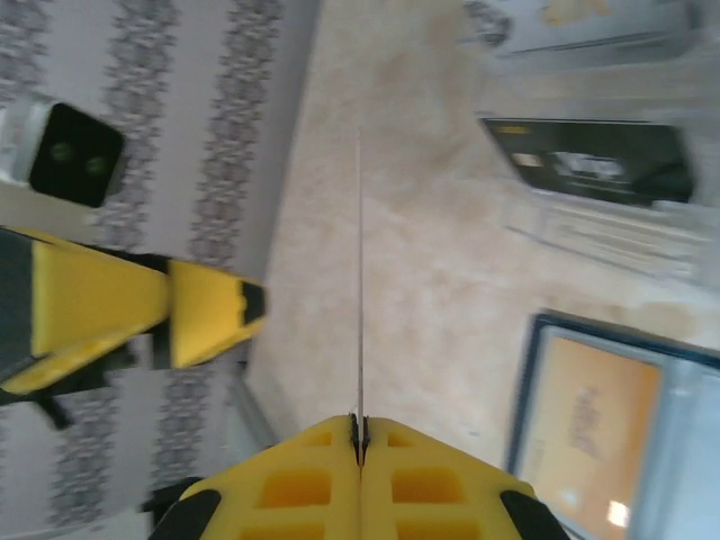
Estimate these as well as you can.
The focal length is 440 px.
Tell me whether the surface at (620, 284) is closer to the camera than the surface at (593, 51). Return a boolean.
False
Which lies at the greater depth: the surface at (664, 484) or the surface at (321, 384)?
The surface at (321, 384)
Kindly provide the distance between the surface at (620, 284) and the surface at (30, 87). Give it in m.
0.643 m
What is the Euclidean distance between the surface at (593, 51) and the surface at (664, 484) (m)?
0.177 m
